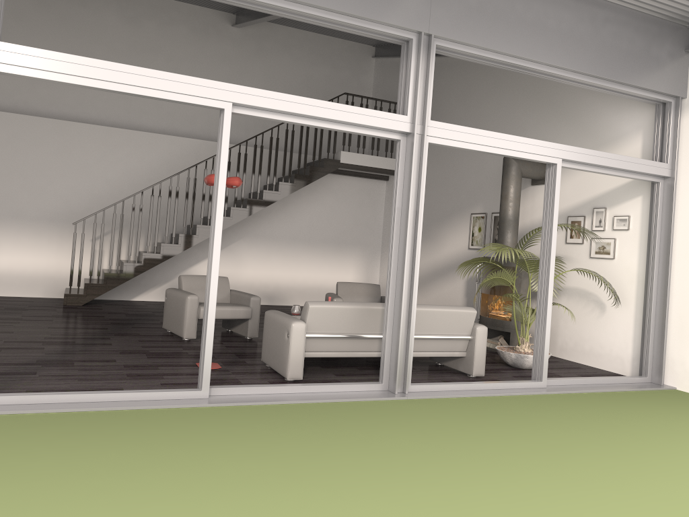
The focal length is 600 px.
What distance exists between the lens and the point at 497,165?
920 centimetres

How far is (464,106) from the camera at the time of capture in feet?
33.3

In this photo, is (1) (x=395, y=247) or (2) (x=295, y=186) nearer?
(1) (x=395, y=247)

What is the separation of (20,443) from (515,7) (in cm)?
511

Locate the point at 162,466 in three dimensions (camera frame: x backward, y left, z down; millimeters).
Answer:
(-3087, 942, 1198)

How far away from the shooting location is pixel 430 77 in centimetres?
513

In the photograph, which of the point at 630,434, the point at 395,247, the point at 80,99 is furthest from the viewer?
the point at 80,99

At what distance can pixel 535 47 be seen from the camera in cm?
552

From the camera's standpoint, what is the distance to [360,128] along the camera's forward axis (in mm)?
4962

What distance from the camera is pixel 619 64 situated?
19.5ft

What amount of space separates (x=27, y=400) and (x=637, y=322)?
6.05 m

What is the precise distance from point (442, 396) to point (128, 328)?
4296 millimetres

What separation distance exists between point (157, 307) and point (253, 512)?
7.68 m

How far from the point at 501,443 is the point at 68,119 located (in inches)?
394

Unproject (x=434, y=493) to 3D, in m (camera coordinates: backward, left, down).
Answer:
(-3.01, -0.46, 1.30)

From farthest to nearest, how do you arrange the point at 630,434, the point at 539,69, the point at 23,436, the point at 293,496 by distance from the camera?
the point at 539,69 → the point at 630,434 → the point at 23,436 → the point at 293,496

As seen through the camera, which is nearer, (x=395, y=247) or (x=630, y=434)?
(x=630, y=434)

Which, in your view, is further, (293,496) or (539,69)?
(539,69)

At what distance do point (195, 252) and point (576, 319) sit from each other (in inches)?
263

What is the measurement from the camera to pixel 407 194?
5050 millimetres

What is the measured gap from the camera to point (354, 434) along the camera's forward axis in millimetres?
3871

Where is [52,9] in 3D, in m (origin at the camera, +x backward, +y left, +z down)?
(-10.89, 5.33, -4.13)

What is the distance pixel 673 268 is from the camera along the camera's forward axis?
6.34 m
